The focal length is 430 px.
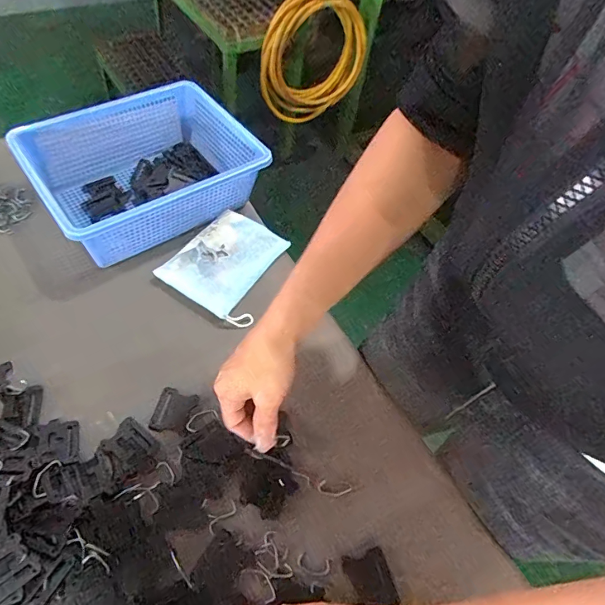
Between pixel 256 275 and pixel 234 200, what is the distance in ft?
0.46

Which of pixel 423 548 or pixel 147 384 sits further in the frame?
pixel 147 384

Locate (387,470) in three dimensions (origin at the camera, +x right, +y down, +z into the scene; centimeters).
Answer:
(8.9, 18.2, 48.2)

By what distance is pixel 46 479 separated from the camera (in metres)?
0.40

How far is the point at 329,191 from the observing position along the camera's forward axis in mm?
1866

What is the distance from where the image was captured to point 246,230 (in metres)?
0.63

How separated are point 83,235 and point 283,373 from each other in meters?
0.32

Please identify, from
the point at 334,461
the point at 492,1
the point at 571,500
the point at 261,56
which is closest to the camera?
the point at 492,1

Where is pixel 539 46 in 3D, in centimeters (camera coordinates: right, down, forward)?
(12.6, -13.8, 24.9)

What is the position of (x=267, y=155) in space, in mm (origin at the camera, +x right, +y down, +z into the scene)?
(-53, -208, 616)

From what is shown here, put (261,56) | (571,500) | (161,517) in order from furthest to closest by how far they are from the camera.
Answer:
(261,56), (161,517), (571,500)

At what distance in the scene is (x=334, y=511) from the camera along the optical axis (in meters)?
0.46

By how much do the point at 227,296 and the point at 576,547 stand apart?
43.0cm

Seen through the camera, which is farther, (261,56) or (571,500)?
(261,56)

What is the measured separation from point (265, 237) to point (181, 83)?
0.31 metres

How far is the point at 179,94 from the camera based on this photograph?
27.64 inches

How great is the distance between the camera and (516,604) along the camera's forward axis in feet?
0.86

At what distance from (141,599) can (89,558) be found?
2.37 inches

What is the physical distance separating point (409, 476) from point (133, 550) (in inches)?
11.43

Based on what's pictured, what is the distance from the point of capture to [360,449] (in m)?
0.49

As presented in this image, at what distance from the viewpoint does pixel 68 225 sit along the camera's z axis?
1.591ft

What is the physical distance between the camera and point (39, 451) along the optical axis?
0.42m

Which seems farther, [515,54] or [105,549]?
[105,549]
